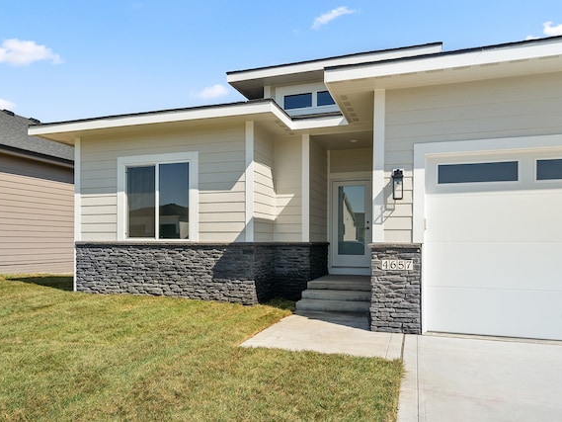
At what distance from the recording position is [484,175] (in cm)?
528

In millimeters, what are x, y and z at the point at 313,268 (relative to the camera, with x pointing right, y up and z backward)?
(641, -1128, -8081)

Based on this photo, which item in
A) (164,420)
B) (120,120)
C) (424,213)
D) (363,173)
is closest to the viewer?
(164,420)

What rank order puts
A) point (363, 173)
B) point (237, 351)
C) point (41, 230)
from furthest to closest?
point (41, 230) → point (363, 173) → point (237, 351)

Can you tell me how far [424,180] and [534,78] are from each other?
176 centimetres

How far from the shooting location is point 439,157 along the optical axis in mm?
5389

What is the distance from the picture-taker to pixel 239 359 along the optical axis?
4244 millimetres

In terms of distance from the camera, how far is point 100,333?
203 inches

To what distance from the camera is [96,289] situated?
8022 millimetres

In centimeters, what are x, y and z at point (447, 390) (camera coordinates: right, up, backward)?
(141, -152, -350)

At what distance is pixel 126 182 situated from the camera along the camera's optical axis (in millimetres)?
7942

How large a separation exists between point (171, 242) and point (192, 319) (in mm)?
2043

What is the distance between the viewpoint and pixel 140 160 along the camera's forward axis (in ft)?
25.6

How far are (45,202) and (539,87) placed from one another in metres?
12.3

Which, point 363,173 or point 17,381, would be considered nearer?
point 17,381

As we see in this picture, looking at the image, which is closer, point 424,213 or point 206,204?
point 424,213

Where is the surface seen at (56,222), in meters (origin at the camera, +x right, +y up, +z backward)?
(-6.84, -0.36, -12.39)

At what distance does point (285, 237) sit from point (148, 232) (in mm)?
2641

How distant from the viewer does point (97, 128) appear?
300 inches

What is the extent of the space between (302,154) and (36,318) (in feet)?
17.3

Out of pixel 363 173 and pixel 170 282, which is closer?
pixel 170 282

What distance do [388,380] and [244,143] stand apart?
481cm

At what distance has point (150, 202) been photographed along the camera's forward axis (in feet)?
25.3
